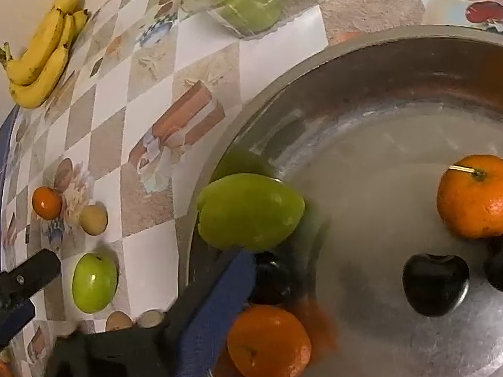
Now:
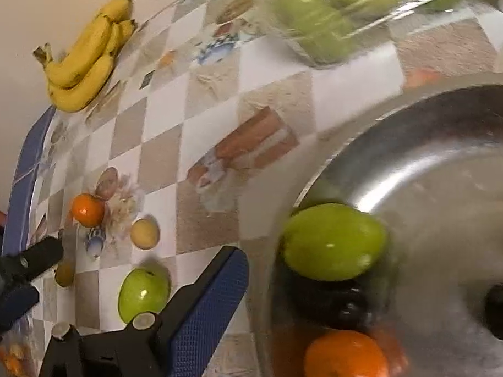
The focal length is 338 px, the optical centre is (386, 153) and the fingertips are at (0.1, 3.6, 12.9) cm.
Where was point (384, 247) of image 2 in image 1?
[302, 217]
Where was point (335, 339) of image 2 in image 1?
[253, 316]
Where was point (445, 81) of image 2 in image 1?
[362, 38]
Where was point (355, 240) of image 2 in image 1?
[267, 210]
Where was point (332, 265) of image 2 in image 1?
[245, 237]
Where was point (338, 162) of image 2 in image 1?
[252, 130]
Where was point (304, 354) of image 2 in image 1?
[228, 334]
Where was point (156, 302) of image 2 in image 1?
[106, 287]
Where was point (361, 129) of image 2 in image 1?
[272, 94]
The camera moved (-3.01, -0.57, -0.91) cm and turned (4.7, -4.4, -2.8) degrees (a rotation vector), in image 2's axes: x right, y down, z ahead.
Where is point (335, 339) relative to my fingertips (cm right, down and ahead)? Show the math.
Same point in image 1: (253, 316)
Lens distortion: too large to triangulate
Depth ≈ 13.9 cm
Right of the camera ≈ -2.3 cm
Down from the camera ≈ 8.7 cm
From the fingertips = (right, down, depth) − fingertips = (-2.3, 8.7, 13.9) − (0.1, 3.6, 12.9) = (-2.4, 5.1, 1.0) cm
Would closing now pinch that exact spot? no
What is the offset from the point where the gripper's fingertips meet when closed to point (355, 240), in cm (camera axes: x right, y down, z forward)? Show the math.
Same point in image 1: (267, 210)
Lens distortion: too large to triangulate
Depth ≈ 15.0 cm
Right of the camera = (x − centre x) × depth / focal length = (355 − 386) × 15.0 / 338 = -1.4 cm
Down from the camera = (y − centre y) × depth / focal length = (240 − 153) × 15.0 / 338 = 3.9 cm
From the fingertips = (right, down, depth) − fingertips = (-1.4, 3.9, 15.0) − (0.1, 3.6, 12.9) = (-1.5, 0.3, 2.1) cm
Would closing now pinch that exact spot? no
